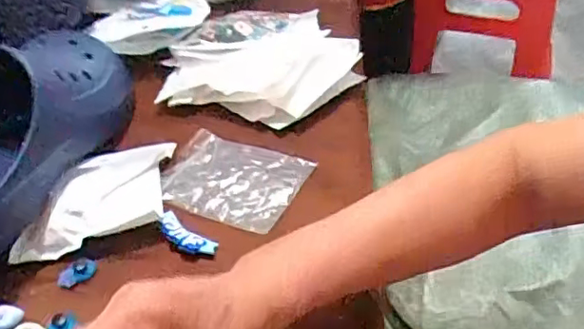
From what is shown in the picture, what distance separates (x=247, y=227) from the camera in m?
0.471

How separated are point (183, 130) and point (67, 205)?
0.407 feet

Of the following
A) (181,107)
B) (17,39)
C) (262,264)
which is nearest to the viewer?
(262,264)

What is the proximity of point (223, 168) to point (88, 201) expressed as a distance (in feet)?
0.363

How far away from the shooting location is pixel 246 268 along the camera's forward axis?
1.149 ft

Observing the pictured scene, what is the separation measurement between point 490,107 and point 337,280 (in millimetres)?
858

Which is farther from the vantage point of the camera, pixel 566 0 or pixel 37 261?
pixel 566 0

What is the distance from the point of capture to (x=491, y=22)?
1.687 m

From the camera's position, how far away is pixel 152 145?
519 millimetres

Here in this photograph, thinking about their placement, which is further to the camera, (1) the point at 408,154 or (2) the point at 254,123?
(1) the point at 408,154

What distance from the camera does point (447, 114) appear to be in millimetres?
1109

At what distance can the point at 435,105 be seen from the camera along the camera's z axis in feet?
3.646

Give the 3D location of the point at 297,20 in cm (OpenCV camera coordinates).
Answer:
(0.6, -15.8, 63.2)

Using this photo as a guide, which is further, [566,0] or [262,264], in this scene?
[566,0]

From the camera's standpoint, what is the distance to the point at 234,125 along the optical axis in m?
0.561

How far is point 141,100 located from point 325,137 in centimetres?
19.2

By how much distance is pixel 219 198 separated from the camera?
19.44 inches

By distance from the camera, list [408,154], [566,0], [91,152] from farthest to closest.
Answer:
[566,0] → [408,154] → [91,152]

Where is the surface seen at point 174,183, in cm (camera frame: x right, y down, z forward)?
(-9.9, 1.5, 51.2)

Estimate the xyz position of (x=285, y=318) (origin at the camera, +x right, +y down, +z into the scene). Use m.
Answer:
(-0.003, 0.085, 0.336)

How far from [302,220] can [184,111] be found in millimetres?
181

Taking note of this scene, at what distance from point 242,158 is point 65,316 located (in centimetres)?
18.4

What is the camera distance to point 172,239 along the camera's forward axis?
46.3 cm
